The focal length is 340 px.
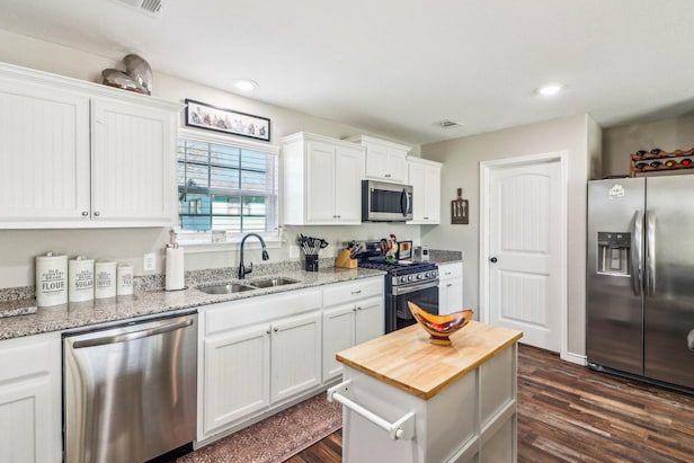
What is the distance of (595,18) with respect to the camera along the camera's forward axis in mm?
1818

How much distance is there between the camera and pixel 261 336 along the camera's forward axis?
7.73ft

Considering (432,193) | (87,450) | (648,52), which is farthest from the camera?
(432,193)

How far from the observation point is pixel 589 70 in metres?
2.42

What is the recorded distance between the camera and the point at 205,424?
2.14 meters

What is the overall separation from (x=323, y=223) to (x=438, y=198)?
77.3 inches

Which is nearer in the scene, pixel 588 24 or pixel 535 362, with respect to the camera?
pixel 588 24

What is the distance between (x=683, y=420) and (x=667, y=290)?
997mm

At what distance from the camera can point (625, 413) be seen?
2.52 m

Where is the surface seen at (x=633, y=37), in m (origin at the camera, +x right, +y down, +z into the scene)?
(1.68, -1.13, 1.99)

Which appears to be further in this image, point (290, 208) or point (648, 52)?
point (290, 208)

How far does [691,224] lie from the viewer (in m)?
2.77

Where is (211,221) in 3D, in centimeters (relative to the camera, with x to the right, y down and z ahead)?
(-112, -8, 287)

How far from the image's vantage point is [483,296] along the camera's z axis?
13.8 feet

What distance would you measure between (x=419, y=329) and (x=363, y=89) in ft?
6.53

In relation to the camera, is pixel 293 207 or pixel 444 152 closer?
pixel 293 207

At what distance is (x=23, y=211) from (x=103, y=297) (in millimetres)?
640

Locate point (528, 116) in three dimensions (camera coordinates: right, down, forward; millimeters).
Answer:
(1862, -1176, 3498)

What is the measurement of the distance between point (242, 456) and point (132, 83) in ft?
7.90

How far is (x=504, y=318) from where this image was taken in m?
4.10

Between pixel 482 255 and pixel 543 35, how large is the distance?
267 centimetres

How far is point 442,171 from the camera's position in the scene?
15.1 ft

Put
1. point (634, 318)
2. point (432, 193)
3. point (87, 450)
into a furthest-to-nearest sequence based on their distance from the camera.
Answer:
point (432, 193) → point (634, 318) → point (87, 450)
